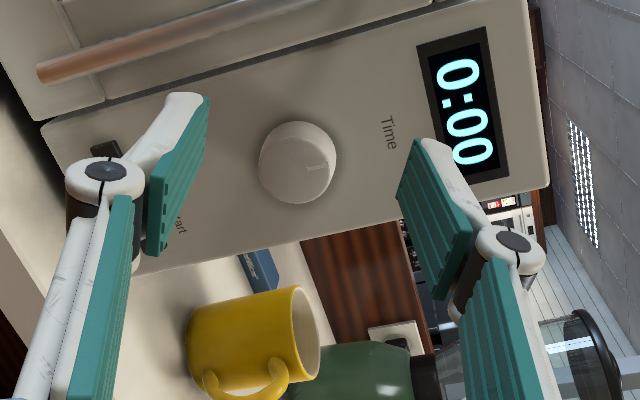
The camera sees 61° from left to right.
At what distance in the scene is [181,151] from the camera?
0.143 meters

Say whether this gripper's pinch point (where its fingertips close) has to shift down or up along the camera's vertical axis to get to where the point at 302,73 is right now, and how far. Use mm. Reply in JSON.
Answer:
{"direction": "up", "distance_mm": 57}

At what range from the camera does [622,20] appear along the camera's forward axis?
3379 millimetres

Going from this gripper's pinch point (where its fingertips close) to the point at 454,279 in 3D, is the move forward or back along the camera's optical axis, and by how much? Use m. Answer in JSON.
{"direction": "back", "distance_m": 0.021}

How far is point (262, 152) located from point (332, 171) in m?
0.038

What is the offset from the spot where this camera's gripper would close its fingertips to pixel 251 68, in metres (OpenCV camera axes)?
(-0.032, -0.060, 0.112)

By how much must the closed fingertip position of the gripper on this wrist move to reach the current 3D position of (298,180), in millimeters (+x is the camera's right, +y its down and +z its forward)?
(-8, -1, 115)

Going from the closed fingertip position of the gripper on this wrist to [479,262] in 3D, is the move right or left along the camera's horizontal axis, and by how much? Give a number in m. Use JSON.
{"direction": "right", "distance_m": 0.043}

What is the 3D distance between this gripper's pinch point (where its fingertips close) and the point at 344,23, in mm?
127

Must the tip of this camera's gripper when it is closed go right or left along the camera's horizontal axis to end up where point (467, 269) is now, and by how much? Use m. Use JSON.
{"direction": "right", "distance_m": 0.042}

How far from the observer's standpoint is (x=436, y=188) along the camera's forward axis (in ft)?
0.517

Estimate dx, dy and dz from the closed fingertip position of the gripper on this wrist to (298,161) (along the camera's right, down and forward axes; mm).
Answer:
(-7, -11, 110)

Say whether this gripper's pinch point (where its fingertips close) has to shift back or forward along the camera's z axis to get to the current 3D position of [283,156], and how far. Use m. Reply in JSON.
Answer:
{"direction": "forward", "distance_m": 0.109}

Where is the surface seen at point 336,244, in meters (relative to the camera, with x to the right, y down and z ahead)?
(0.026, 0.071, 0.866)

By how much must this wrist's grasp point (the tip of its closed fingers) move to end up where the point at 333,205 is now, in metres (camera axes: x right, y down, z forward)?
(0.012, 0.012, 0.145)

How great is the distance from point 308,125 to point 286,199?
42mm

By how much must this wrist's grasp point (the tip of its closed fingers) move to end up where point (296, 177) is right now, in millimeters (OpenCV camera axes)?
(-9, -3, 114)

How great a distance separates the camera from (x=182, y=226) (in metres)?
0.333

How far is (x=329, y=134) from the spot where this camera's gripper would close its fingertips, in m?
0.128

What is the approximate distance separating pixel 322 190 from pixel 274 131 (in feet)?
0.135
